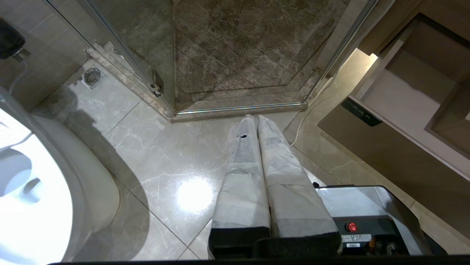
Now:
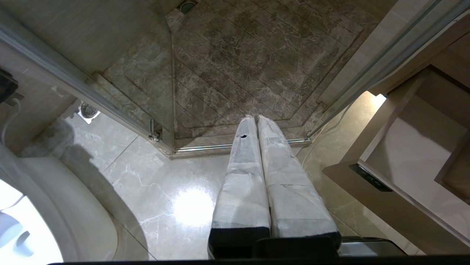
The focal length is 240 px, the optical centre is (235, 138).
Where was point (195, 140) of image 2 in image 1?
[195, 103]
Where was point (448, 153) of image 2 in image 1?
[438, 104]
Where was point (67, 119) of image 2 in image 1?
[71, 86]
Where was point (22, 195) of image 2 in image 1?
[31, 132]
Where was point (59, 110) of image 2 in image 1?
[62, 77]
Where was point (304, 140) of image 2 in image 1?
[301, 103]
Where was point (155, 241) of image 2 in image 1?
[156, 200]
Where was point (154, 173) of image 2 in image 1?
[155, 136]
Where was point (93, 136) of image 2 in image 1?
[95, 102]
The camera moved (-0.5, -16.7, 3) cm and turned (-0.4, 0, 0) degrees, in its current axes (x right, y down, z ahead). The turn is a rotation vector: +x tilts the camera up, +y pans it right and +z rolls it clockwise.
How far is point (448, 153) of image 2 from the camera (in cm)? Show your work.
In image 1: (438, 104)
Lens distortion: small
Without the rotation = (438, 104) rotated by (0.4, 0, 0) degrees = (438, 102)
Parallax in y = 102 - 153 = -51 px
Pixels from centre = 102 - 138 = -36 px
Depth = (focal length * move down - pixels from centre * move ahead) / parallax = (240 * (-16.7) - (-36) * 3) / (-51) = (-4008 - (-108)) / (-51) = -3900 / (-51) = 76.5 cm
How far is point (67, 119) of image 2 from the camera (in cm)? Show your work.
In image 1: (71, 86)
Lens distortion: small
Without the rotation = (71, 86) rotated by (0.4, 0, 0) degrees = (71, 84)
Parallax in y = 84 - 119 = -35 px
Pixels from centre = 84 - 138 = -54 px
Depth = (focal length * move down - pixels from centre * move ahead) / parallax = (240 * (-16.7) - (-54) * 3) / (-35) = (-4008 - (-162)) / (-35) = -3846 / (-35) = 109.9 cm
